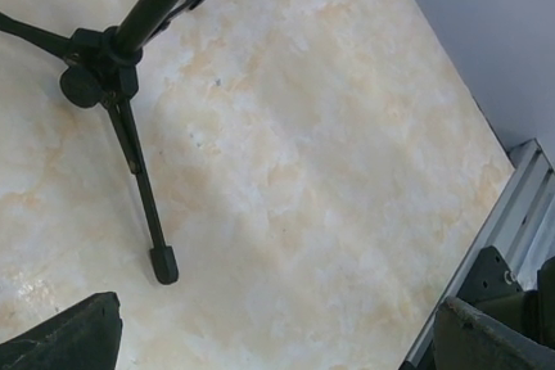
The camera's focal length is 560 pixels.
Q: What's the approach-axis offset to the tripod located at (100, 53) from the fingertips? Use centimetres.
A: 17.6 cm
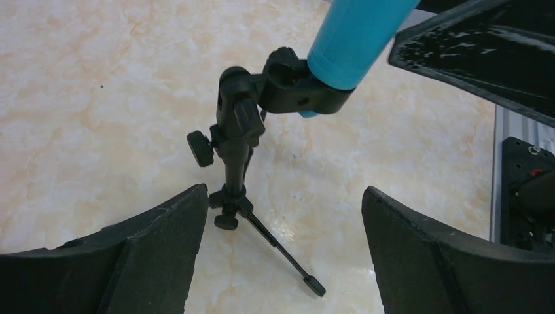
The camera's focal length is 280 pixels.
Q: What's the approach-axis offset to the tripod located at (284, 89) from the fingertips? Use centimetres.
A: 3.3 cm
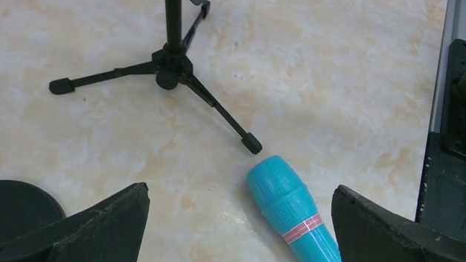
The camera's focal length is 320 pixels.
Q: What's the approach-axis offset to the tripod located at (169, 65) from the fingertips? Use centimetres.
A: 18.7 cm
